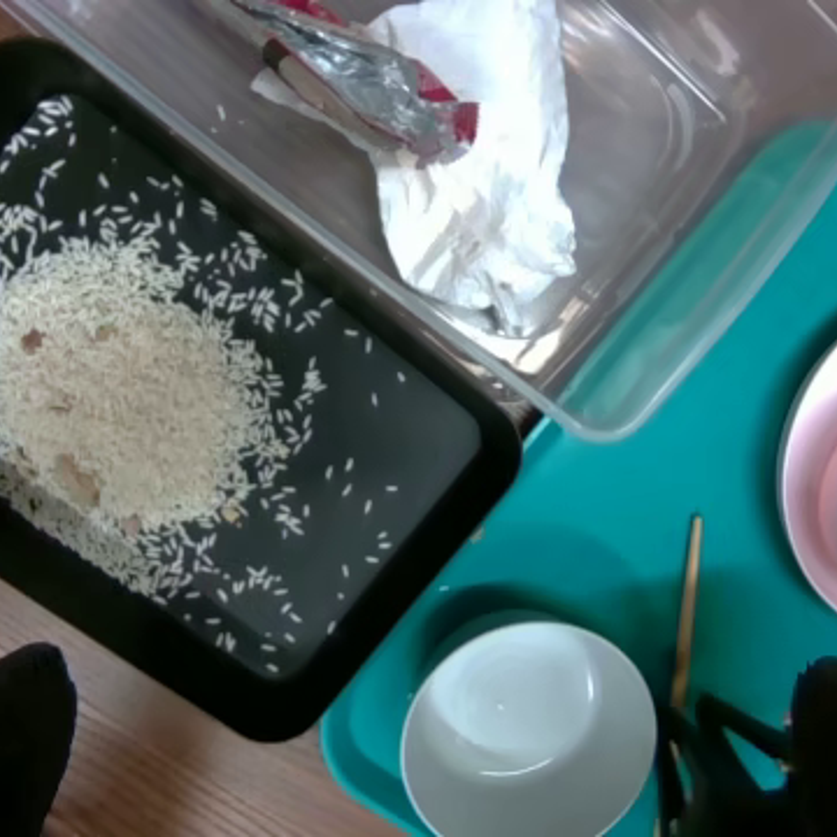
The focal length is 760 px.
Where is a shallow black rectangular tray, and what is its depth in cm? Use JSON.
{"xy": [29, 70], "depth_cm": 31.5}
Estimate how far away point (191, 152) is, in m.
0.331
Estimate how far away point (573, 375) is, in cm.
36.0
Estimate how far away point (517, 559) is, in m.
0.381
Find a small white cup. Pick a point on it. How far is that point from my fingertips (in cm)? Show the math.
Where the fingertips would meet: at (429, 688), depth ~ 9.5 cm
Small white cup: at (531, 724), depth ~ 38.9 cm
Ahead = object depth - fingertip depth = 38.9 - 9.5 = 29.4 cm
Right of the fingertips ~ 4.9 cm
Down from the fingertips ~ 12.3 cm
Distance = sqrt(ahead**2 + right**2 + down**2) = sqrt(29.4**2 + 4.9**2 + 12.3**2) = 32.2 cm
